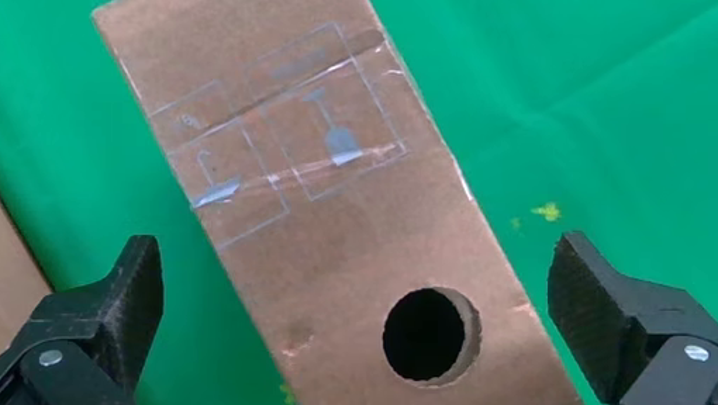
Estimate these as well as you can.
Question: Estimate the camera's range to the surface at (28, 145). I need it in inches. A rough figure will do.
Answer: 14 inches.

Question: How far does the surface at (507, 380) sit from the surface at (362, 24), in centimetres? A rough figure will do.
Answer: 10 centimetres.

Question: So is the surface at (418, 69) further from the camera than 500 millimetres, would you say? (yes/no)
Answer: No.

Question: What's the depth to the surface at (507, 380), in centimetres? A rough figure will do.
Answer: 16 centimetres.

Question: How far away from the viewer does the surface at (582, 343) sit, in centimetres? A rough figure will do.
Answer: 14 centimetres.

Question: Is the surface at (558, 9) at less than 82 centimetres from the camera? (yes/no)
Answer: Yes.

